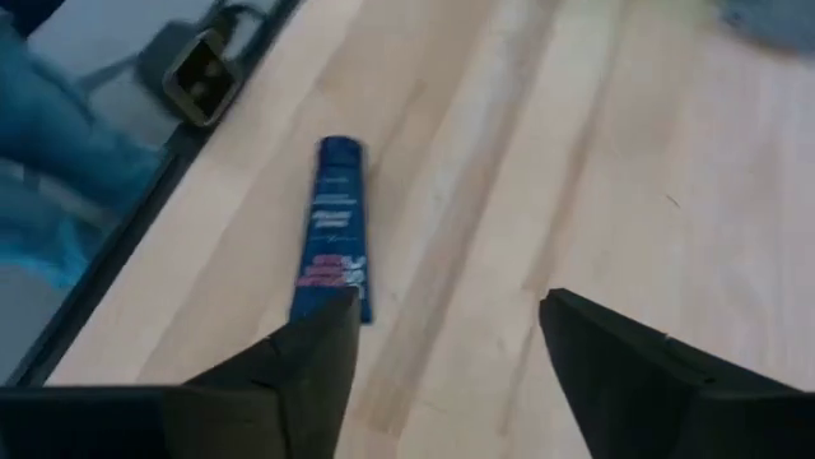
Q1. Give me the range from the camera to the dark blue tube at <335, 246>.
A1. The estimated depth of the dark blue tube at <335, 246> from the camera is 22.3 centimeters.

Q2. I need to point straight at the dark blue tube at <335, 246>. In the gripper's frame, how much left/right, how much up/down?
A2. To center the dark blue tube at <335, 246> on the tool axis, the gripper moves 5.1 centimeters left and 3.0 centimeters down.

